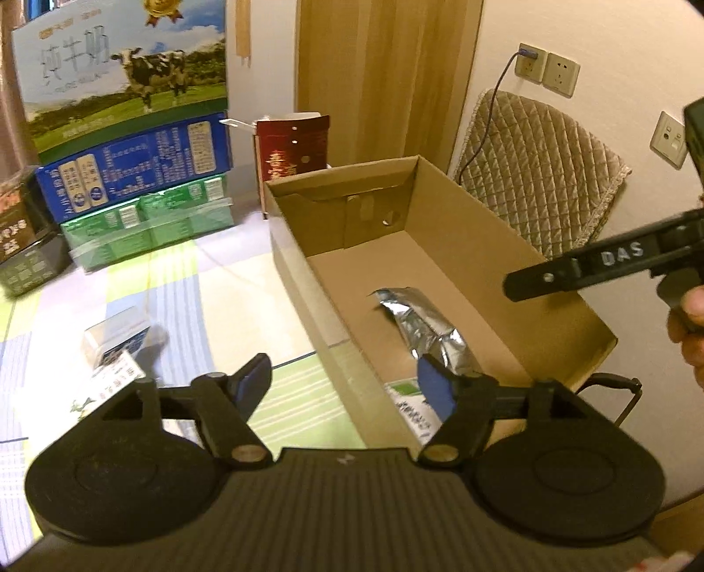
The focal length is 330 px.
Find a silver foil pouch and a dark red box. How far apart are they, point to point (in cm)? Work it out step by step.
Silver foil pouch: at (434, 327), depth ≈ 30.6 cm
Dark red box: at (293, 147), depth ≈ 41.6 cm
Gap in the image plane ≈ 27.5 cm
Depth gap = 41.6 - 30.6 = 11.0 cm
Total distance = sqrt(gap in the image plane^2 + depth gap^2) = sqrt(27.5^2 + 11.0^2) = 29.6 cm
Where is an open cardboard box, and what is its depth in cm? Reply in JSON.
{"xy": [462, 206], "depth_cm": 37.1}
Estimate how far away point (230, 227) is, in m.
0.490
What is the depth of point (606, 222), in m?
0.563
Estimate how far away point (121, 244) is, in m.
0.400
